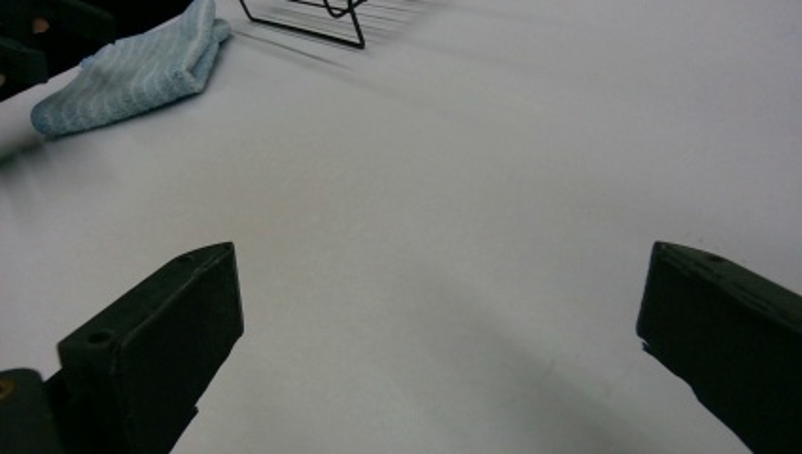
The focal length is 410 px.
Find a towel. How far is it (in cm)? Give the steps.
Position in the image: (133, 70)
Edge pixels: (37, 130), (230, 29)
Span in the image = sqrt((230 - 37)^2 + (130 - 29)^2) = 218 px
Actual span ≈ 20.2 cm
Depth = focal length * actual span / span in the image = 410 * 20.2 / 218 = 38.0 cm
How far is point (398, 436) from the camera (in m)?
0.140
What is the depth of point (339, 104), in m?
0.293
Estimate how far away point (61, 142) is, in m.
0.365
